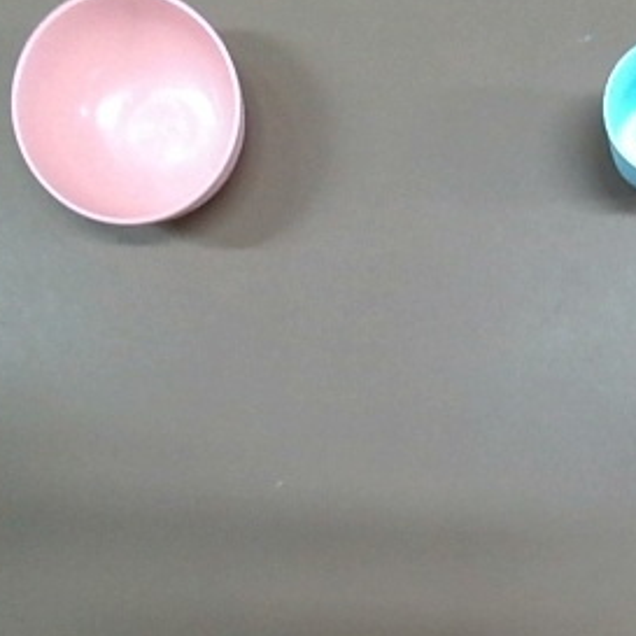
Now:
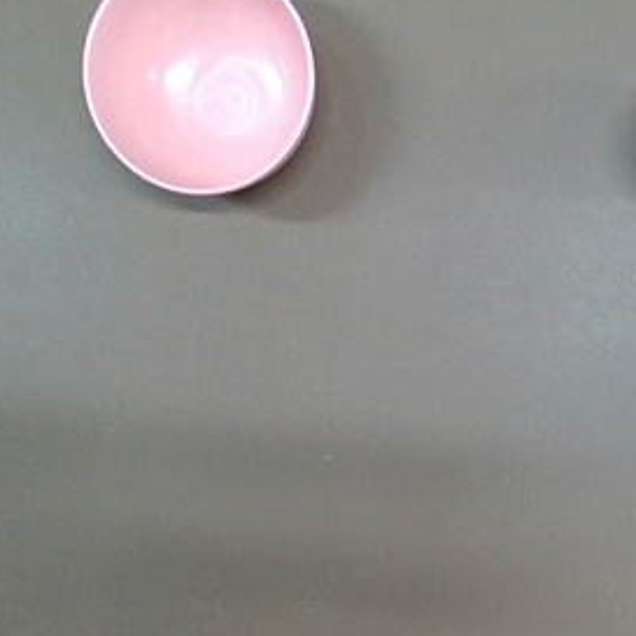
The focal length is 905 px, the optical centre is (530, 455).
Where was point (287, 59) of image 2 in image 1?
[216, 86]
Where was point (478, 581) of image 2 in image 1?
[441, 601]
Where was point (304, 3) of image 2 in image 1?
[231, 32]
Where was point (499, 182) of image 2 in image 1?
[436, 195]
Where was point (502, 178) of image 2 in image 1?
[438, 191]
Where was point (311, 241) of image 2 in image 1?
[251, 266]
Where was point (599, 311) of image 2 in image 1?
[546, 317]
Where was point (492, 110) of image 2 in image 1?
[425, 125]
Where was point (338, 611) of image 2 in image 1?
out of view
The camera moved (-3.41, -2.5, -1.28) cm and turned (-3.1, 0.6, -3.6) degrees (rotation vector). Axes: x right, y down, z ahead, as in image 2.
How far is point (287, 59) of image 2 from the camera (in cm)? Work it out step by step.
Same point in image 1: (216, 86)
Lens distortion: small
Without the rotation = (216, 86) rotated by (3.1, -0.6, 3.6) degrees = (223, 6)
Shift in x = 223 - 287 = -64 px
Pixels from centre = 223 - 530 = -307 px
Depth = (focal length * move right - pixels from centre * move ahead) / shift = (905 * (-3.41) - (-307) * (-1.28)) / (-64) = (-3086.05 - 392.96) / (-64) = -3479.01 / (-64) = 54.4 cm
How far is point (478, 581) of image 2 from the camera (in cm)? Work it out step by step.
Same point in image 1: (441, 601)
Lens distortion: small
Without the rotation = (441, 601) rotated by (3.1, -0.6, 3.6) degrees = (425, 545)
Shift in x = 425 - 478 = -53 px
Pixels from centre = 425 - 530 = -105 px
Depth = (focal length * move right - pixels from centre * move ahead) / shift = (905 * (-3.41) - (-105) * (-1.28)) / (-53) = (-3086.05 - 134.4) / (-53) = -3220.45 / (-53) = 60.8 cm
